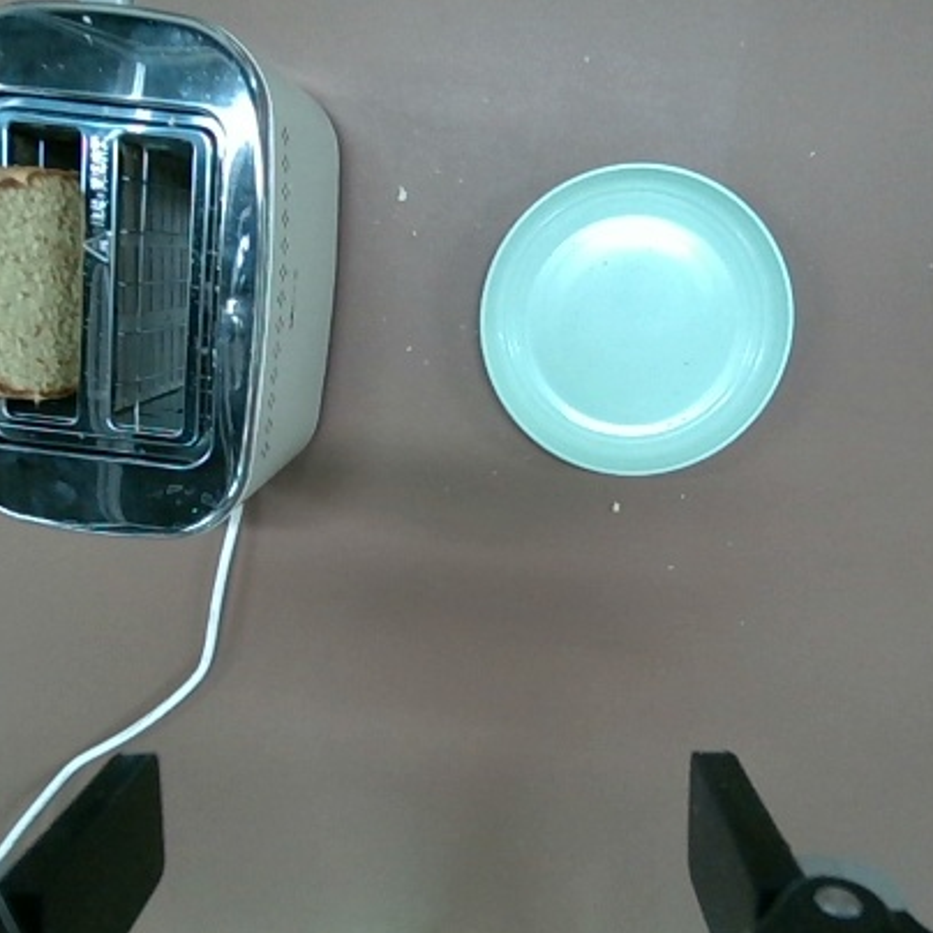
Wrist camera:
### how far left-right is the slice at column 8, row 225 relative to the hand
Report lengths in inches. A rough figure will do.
left: 8 in

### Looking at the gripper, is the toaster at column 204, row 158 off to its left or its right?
left

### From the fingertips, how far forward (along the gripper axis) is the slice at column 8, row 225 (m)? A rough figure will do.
0.24 m

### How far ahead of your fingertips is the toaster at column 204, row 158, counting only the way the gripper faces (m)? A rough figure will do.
0.26 m

